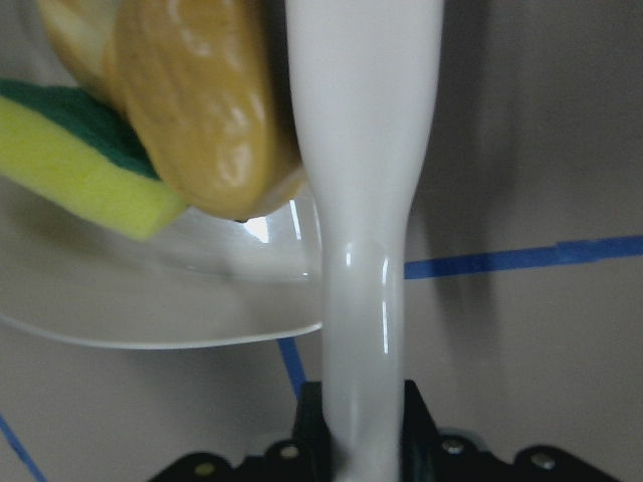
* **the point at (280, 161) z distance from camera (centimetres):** 14
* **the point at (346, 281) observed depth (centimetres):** 13
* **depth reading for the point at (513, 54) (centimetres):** 17
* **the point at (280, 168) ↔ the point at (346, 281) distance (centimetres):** 4
